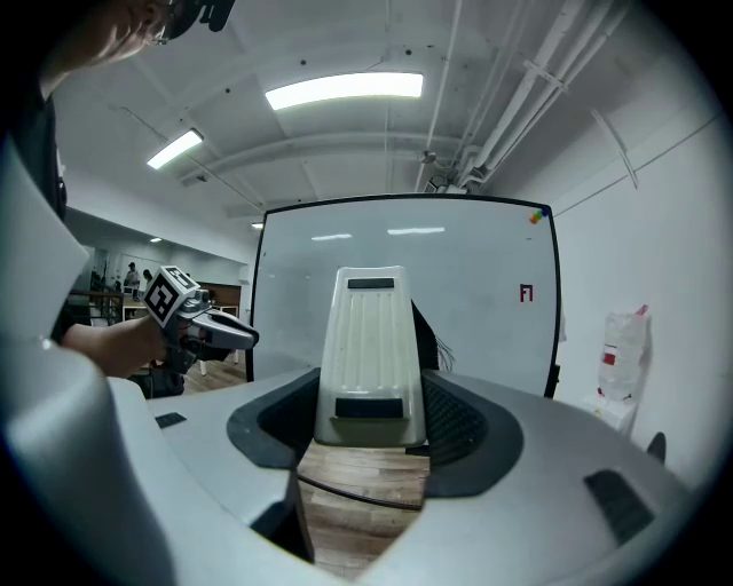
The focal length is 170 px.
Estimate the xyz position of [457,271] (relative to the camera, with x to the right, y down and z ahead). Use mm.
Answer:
(277, -56, 513)

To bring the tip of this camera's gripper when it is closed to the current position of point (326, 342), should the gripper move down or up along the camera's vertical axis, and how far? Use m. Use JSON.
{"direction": "up", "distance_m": 0.022}

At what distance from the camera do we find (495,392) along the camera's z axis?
5.5 centimetres

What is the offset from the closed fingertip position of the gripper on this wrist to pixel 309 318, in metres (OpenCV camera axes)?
(-0.216, 0.056, 0.515)

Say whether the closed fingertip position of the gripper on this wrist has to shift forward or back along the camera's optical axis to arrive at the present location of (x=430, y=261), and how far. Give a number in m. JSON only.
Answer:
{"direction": "forward", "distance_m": 0.430}

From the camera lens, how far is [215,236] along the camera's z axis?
3483 millimetres

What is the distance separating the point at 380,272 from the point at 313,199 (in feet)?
13.715

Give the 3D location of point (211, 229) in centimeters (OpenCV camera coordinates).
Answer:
(-397.0, -150.6, 333.2)

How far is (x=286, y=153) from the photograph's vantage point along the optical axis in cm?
219.6

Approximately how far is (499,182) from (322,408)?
297.5cm

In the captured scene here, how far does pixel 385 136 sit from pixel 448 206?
6.948 ft

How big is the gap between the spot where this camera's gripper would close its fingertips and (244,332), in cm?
25.7

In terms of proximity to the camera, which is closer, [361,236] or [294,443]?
[294,443]

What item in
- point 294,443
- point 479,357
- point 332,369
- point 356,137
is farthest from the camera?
point 356,137

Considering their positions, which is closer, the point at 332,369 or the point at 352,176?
the point at 332,369

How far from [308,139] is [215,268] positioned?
4320 mm

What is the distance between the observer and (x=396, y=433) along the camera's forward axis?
2.69 inches

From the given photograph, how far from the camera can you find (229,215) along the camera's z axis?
374.6 cm

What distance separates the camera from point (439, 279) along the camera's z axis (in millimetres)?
525

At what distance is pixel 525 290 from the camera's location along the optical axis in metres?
0.453

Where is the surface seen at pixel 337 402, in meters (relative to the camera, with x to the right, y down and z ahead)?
(-0.016, 0.056, 0.077)

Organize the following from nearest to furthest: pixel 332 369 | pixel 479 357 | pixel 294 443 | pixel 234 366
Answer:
pixel 294 443 < pixel 332 369 < pixel 479 357 < pixel 234 366

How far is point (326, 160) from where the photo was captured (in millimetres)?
2384

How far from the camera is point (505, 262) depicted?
0.476m

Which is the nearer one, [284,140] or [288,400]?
[288,400]

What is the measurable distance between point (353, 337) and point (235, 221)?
5.657 m

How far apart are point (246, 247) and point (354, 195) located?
11.597ft
